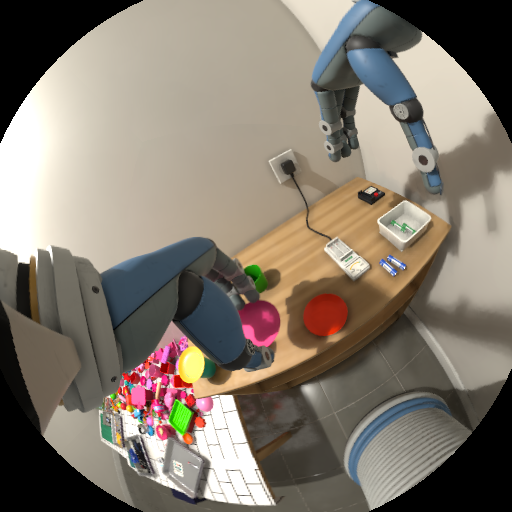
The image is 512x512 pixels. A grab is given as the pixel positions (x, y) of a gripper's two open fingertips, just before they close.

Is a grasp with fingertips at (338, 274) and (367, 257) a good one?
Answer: Yes

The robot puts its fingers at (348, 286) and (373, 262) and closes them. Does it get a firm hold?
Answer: No

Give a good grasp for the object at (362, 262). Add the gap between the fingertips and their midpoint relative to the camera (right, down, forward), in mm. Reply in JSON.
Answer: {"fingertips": [[334, 267], [356, 250]], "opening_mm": 72, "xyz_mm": [212, 7, 358]}

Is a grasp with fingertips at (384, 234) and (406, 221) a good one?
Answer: No

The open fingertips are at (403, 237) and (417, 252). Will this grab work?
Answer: Yes

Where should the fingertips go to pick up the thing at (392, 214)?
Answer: [[400, 222], [416, 245]]

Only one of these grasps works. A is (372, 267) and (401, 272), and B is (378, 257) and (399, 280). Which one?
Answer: B

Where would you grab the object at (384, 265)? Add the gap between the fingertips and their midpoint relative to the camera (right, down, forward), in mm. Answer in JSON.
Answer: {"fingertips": [[378, 260], [398, 277]], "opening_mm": 63, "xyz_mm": [287, 27, 286]}

